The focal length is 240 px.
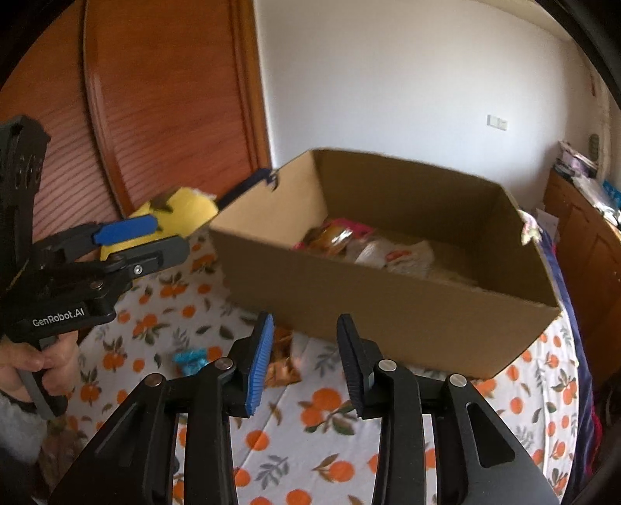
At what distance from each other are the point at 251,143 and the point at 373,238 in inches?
37.44

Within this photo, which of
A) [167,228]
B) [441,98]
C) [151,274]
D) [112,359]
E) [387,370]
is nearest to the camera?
[387,370]

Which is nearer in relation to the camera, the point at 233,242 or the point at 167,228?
the point at 233,242

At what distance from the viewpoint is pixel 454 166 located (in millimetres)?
1503

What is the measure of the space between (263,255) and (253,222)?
0.083 meters

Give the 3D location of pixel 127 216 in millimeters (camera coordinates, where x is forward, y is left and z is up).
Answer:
(585, 547, 125)

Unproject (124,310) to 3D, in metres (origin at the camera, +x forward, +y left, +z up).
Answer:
(0.277, 0.268, -0.079)

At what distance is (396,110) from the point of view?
145.1 cm

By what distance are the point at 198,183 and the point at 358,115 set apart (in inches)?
55.15

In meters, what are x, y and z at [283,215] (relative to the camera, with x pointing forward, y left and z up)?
(0.299, 0.026, 0.053)

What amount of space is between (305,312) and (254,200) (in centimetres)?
13.0

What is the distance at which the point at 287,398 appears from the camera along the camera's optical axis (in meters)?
0.192

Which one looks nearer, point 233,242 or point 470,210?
point 233,242

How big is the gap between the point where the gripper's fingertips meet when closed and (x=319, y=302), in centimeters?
6.3

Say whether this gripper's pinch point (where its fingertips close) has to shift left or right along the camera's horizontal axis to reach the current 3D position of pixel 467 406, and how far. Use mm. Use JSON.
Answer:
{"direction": "right", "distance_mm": 51}

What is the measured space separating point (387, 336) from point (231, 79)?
1109mm

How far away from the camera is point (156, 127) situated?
58.6 centimetres

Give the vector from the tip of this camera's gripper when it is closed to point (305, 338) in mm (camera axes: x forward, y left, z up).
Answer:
(112, -1, -49)

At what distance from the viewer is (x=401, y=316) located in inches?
6.29

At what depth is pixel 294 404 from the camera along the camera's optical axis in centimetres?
18.7

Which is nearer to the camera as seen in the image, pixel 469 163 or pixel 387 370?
pixel 387 370

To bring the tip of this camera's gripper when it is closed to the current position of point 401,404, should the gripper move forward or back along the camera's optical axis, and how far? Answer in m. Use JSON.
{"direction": "back", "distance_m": 0.074}

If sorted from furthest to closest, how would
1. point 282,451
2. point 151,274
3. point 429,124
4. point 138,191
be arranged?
point 429,124, point 138,191, point 151,274, point 282,451

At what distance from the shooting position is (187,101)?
65.5 centimetres

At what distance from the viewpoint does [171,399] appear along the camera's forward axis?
60 millimetres

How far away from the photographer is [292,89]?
1647 mm

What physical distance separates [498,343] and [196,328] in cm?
30.9
